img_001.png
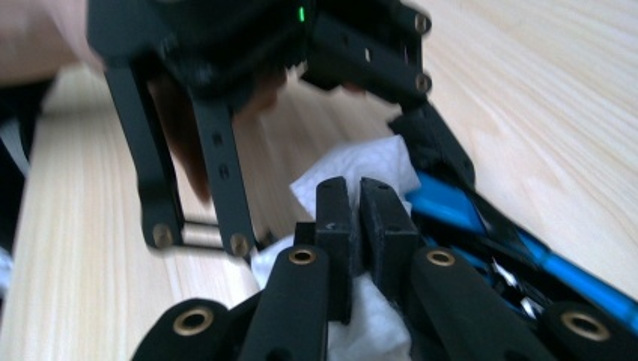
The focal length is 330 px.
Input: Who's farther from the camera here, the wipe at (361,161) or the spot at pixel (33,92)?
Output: The spot at pixel (33,92).
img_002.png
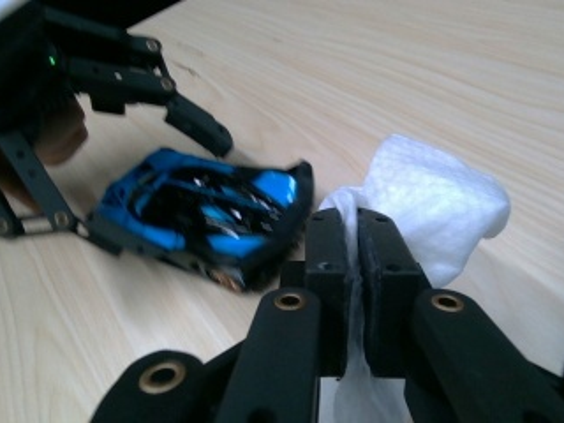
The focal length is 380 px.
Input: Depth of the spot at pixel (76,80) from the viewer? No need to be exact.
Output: Approx. 190 mm.
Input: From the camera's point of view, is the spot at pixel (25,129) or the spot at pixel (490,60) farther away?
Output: The spot at pixel (490,60).
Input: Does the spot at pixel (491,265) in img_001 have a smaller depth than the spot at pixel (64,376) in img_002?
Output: Yes.
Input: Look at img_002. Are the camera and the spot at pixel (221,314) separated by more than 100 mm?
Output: Yes.
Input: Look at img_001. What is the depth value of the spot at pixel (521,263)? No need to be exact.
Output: Approx. 102 mm.
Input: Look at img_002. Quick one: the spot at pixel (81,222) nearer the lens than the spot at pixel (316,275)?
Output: No.
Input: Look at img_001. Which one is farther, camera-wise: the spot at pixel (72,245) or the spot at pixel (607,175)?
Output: The spot at pixel (72,245).
